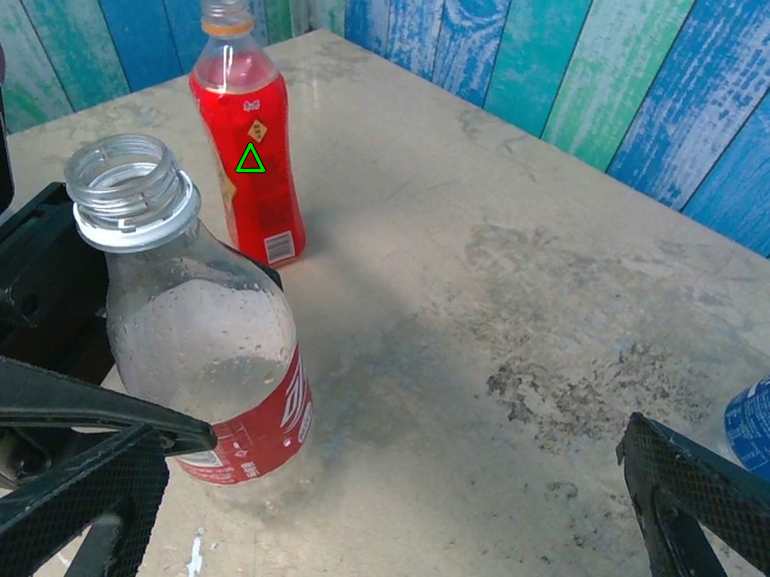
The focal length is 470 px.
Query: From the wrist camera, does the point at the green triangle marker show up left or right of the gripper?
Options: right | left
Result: left
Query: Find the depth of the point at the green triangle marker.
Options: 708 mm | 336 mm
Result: 336 mm
